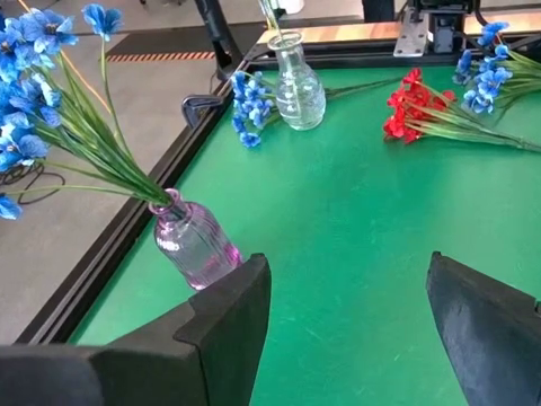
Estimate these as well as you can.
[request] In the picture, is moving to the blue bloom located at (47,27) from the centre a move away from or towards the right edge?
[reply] away from
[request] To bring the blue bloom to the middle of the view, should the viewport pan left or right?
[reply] left
